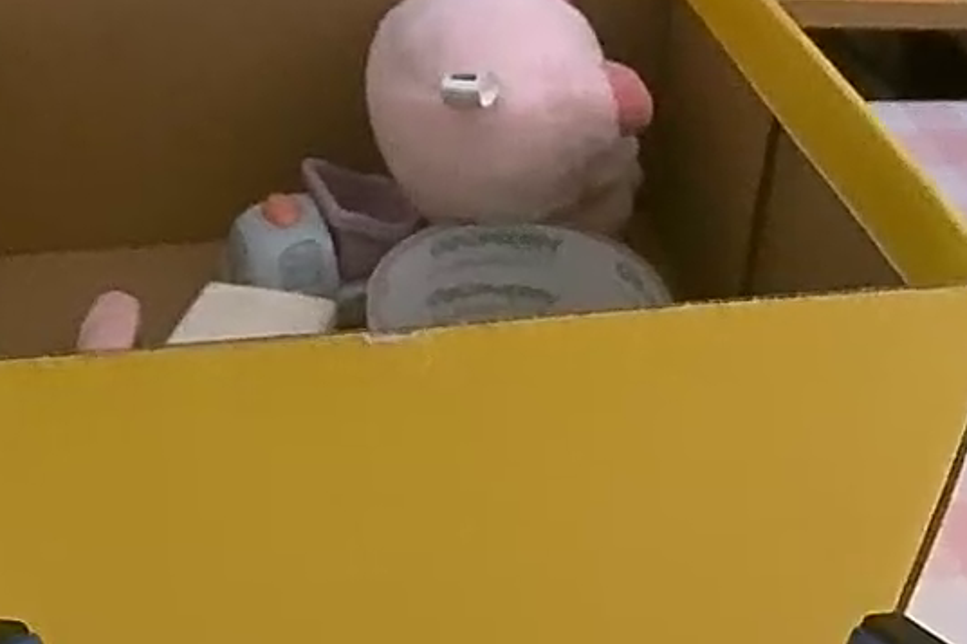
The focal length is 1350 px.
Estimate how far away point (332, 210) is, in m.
0.387
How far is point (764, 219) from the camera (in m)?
0.363
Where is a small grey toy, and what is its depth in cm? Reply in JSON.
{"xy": [276, 244], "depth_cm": 38.7}
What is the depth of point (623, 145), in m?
0.377
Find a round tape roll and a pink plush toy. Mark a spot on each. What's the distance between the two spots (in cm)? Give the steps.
Round tape roll: at (511, 278), depth ≈ 38.7 cm
Pink plush toy: at (504, 100), depth ≈ 35.6 cm
Gap across the image ≈ 4.7 cm
Depth gap = 38.7 - 35.6 = 3.1 cm
Straight-line distance = √(gap across the image² + depth gap²) = √(4.7² + 3.1²) = 5.6 cm
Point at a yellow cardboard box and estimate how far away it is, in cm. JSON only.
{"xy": [372, 506], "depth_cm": 25.0}
